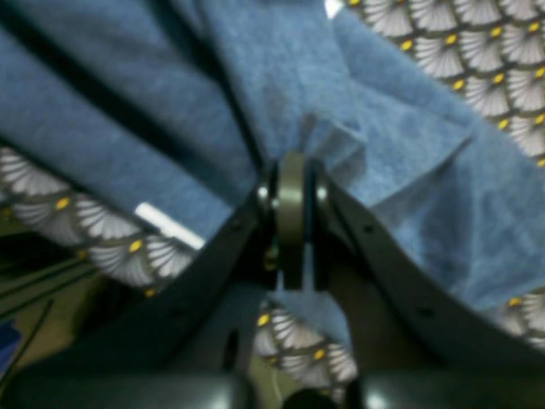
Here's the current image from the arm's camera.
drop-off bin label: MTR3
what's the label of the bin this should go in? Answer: It should go in the bin labelled MTR3.
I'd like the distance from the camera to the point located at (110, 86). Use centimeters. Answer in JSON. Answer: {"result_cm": 15.7}
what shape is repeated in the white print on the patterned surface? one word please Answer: fans
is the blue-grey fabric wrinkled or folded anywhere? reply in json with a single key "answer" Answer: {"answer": "yes"}
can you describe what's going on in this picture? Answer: A dark gripper reaches in from the bottom of the frame over a rumpled piece of blue-grey fabric. The fabric lies on a dark surface printed with white fan shapes and yellow dots. At the lower left there's a blurry greenish area with a bit of blue at the edge.
